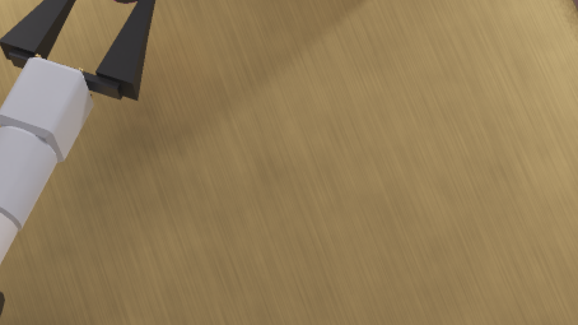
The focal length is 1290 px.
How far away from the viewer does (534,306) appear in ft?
3.31

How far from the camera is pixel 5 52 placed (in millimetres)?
944

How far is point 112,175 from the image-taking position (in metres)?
1.04

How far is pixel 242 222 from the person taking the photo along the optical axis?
103.0cm

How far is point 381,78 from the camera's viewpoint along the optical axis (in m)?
1.06

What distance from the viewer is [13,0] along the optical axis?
1.09 metres
